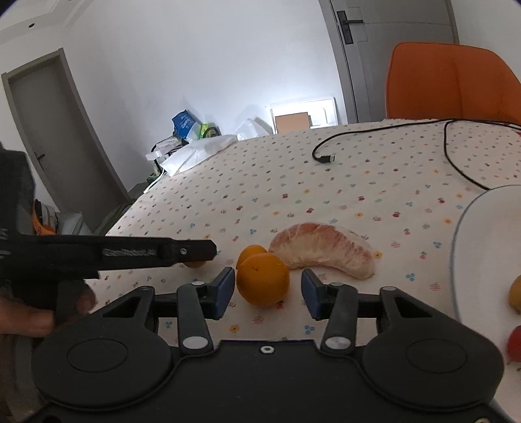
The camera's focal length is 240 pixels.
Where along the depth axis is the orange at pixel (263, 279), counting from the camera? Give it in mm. 155 mm
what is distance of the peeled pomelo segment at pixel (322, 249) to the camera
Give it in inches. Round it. 7 in
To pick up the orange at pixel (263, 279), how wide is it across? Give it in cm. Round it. 4 cm
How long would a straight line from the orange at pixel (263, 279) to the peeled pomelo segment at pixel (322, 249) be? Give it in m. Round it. 0.05 m
